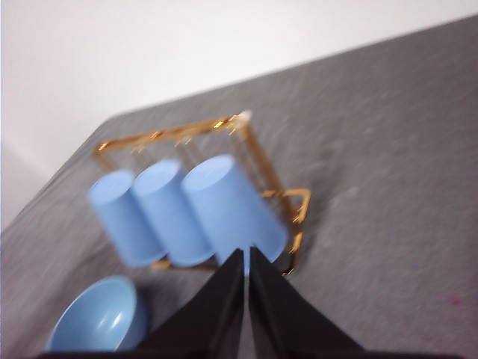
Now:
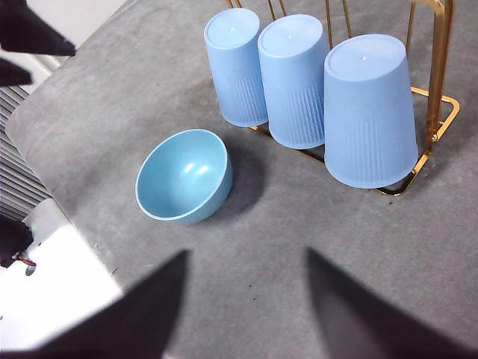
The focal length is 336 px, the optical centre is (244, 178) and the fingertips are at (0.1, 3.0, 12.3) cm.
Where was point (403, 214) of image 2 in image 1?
[300, 285]
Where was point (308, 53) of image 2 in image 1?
[173, 182]
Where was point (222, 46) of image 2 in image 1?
[105, 200]
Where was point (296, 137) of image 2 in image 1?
[192, 254]
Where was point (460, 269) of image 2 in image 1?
[357, 312]
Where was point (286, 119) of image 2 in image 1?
[179, 240]
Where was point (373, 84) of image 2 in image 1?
[219, 185]
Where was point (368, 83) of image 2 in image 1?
[216, 185]
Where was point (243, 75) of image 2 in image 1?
[131, 217]
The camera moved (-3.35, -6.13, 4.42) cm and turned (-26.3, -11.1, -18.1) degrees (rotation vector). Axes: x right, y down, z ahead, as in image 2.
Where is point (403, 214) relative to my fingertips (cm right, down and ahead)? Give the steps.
In image 1: (300, 285)
Lens distortion: small
Corrected for the turn = (300, 285) rotated by (26.3, 11.1, 18.1) degrees = (353, 153)
Parallax in y = 153 − 214 = -61 px
Pixels from centre = 153 − 178 = -25 px
Depth = (focal length × move down − pixels from centre × move ahead) ÷ parallax = (336 × (-6.13) − (-25) × 4.42) ÷ (-61) = (-2059.68 − (-110.5)) ÷ (-61) = -1949.18 ÷ (-61) = 32.0 cm
Right of the camera = (x − centre x) × depth ÷ focal length = (403 − 244) × 32.0 ÷ 336 = 15.1 cm
Down from the camera = (y − centre y) × depth ÷ focal length = (214 − 178) × 32.0 ÷ 336 = 3.4 cm
Offset = (right, down, depth) − fingertips = (15.1, 3.4, 32.0) − (0.1, 3.0, 12.3) = (15.0, 0.4, 19.7) cm
If I closed now, would that point be between the fingertips? no
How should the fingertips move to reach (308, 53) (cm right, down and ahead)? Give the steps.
In image 1: (173, 182)
Lens distortion: small
Corrected for the turn = (173, 182) rotated by (26.3, 11.1, 18.1) degrees = (264, 6)
Parallax in y = 6 − 53 = -47 px
Pixels from centre = 6 − 178 = -172 px
Depth = (focal length × move down − pixels from centre × move ahead) ÷ parallax = (336 × (-6.13) − (-172) × 4.42) ÷ (-47) = (-2059.68 − (-760.24)) ÷ (-47) = -1299.44 ÷ (-47) = 27.6 cm
Right of the camera = (x − centre x) × depth ÷ focal length = (308 − 244) × 27.6 ÷ 336 = 5.3 cm
Down from the camera = (y − centre y) × depth ÷ focal length = (53 − 178) × 27.6 ÷ 336 = -10.3 cm
Offset = (right, down, depth) − fingertips = (5.3, -10.3, 27.6) − (0.1, 3.0, 12.3) = (5.2, -13.3, 15.3) cm
If I closed now, would that point be between the fingertips? no
